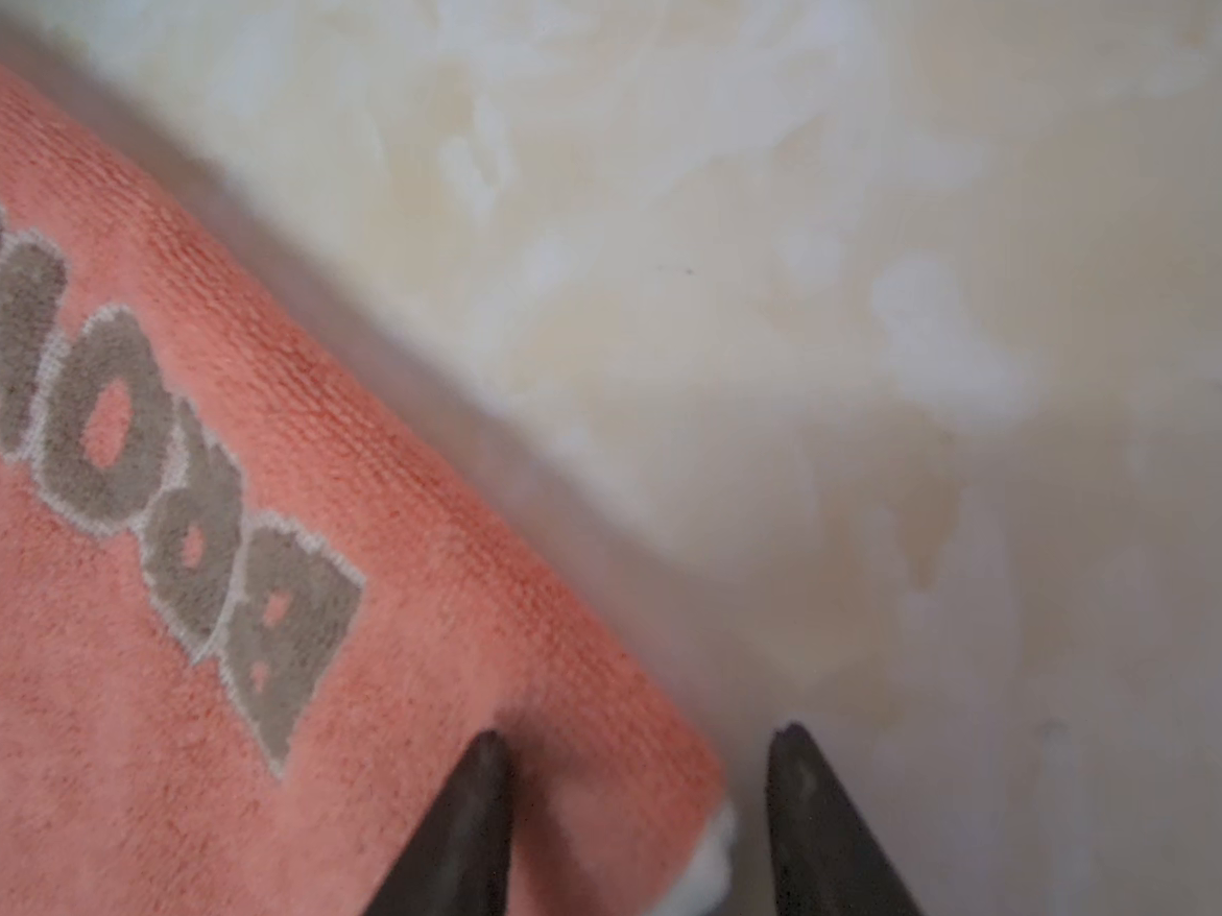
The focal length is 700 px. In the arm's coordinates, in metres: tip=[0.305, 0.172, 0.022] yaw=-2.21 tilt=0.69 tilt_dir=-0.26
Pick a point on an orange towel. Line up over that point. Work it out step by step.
Orange towel: at (91, 627)
Spot straight below the gripper: (624, 769)
Gap right in the image ~ -0.099 m
Gap up in the image ~ 0.012 m
Image right, in the arm's axes = (cos(yaw), sin(yaw)) = (cos(-2.21), sin(-2.21)) = (-0.597, -0.803)
Image up, in the arm's axes = (-sin(yaw), cos(yaw)) = (0.803, -0.597)
Move = gap right * image right + gap up * image up = -0.099 * (-0.597, -0.803) + 0.012 * (0.803, -0.597) = (0.069, 0.072) m
Goal = tip + move = (0.305, 0.172) + (0.069, 0.072) = (0.374, 0.244) m
Distance to move = sqrt(0.069**2 + 0.072**2) = 0.100 m
Lined up already (within 0.02 m)? 0.100 >= 0.02, so no
